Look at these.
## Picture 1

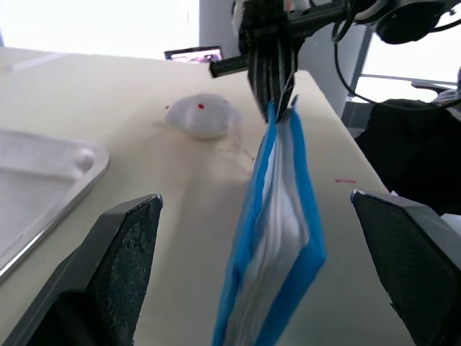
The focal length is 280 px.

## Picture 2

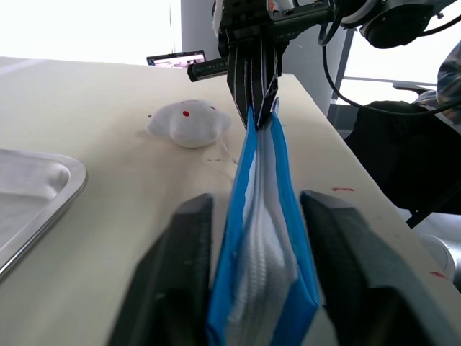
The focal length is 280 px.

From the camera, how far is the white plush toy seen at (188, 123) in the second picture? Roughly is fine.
Roughly 30cm.

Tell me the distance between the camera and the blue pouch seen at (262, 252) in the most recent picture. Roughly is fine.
Somewhere near 8cm.

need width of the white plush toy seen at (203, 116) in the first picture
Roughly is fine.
About 7cm across.

